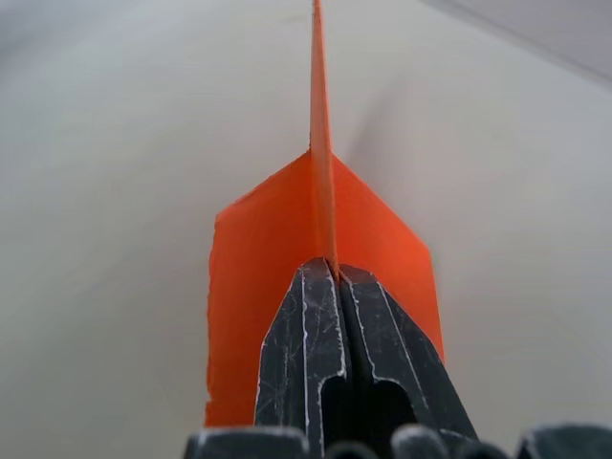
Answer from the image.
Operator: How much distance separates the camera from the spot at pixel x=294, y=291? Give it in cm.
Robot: From the lens, the spot at pixel x=294, y=291 is about 7.7 centimetres away.
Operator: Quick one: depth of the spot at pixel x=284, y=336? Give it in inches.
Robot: The depth of the spot at pixel x=284, y=336 is 2.6 inches.
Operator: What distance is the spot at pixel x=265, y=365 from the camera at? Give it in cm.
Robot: Measured from the camera, the spot at pixel x=265, y=365 is 6.2 centimetres away.
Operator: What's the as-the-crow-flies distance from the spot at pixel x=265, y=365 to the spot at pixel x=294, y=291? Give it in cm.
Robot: A string stretched from the spot at pixel x=265, y=365 to the spot at pixel x=294, y=291 would measure 1.8 centimetres.
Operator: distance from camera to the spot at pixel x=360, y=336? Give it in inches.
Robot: The range from the camera to the spot at pixel x=360, y=336 is 2.5 inches.
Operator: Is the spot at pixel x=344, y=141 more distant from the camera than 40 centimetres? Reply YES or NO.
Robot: NO
